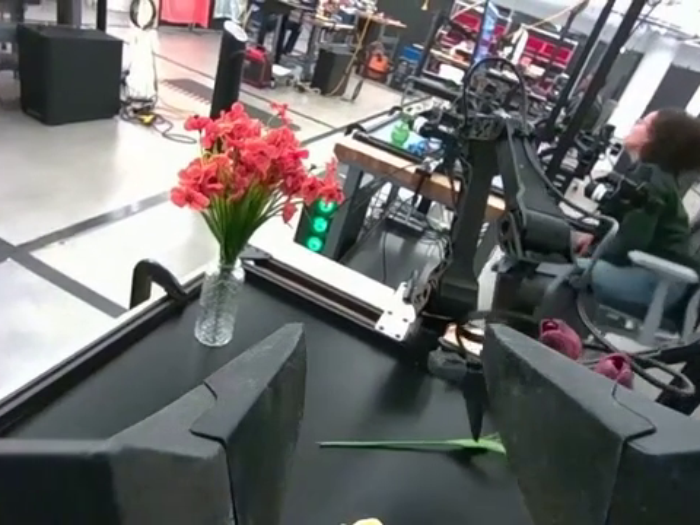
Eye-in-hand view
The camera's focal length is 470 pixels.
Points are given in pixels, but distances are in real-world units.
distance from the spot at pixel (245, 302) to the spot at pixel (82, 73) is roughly 125 inches
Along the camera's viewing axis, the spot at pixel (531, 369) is 3 inches out.
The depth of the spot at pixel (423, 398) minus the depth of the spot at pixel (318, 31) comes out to -193 inches.
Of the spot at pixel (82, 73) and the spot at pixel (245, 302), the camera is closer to the spot at pixel (245, 302).
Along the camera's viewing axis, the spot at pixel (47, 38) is 113 inches out.
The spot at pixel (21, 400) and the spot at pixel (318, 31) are 230 inches apart.
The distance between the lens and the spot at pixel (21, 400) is 20 inches.
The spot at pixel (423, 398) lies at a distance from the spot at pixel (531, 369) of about 26 inches.
